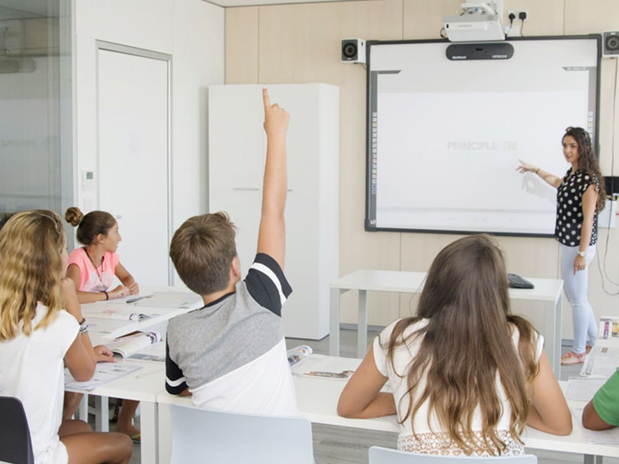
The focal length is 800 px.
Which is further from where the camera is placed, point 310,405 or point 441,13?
point 441,13

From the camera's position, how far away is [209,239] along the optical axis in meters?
2.04

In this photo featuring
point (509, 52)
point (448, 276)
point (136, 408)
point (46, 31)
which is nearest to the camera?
point (448, 276)

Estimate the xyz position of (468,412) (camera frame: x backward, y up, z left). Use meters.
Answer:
(-1.83, -0.42, -0.37)

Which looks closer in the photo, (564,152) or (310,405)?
(310,405)

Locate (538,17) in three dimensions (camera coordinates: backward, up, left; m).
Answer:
(-5.83, 1.57, -1.68)

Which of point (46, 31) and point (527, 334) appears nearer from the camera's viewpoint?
point (527, 334)

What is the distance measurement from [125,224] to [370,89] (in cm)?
219

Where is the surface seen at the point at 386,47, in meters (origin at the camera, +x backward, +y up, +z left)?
(-6.19, 1.43, -0.60)

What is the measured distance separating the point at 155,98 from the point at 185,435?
4.11 m

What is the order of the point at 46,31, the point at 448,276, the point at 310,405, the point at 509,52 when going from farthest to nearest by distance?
1. the point at 509,52
2. the point at 46,31
3. the point at 310,405
4. the point at 448,276

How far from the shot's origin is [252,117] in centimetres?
616

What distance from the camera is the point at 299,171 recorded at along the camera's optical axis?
608 cm

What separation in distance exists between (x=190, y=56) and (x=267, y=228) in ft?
14.2

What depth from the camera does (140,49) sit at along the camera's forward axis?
18.2 ft

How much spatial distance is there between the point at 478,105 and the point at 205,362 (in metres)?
4.44

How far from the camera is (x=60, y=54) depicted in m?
4.80

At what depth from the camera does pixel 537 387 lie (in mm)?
1935

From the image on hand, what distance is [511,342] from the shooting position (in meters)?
1.89

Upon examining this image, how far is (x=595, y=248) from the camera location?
17.3 feet

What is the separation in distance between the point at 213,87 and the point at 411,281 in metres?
2.57

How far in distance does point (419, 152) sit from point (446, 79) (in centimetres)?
58

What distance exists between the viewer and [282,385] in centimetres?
208
